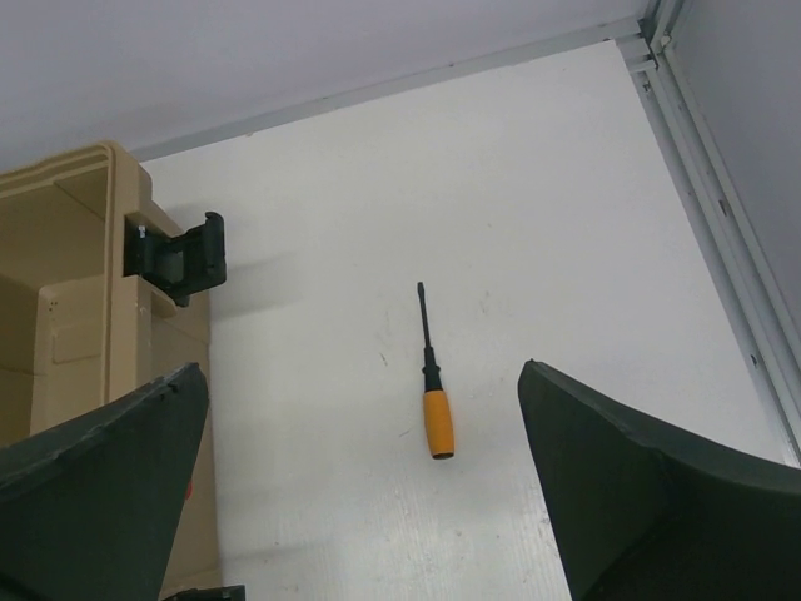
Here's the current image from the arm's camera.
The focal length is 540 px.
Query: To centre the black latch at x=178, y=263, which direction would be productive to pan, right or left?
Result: left
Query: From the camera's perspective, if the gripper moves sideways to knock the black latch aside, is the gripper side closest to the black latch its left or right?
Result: left
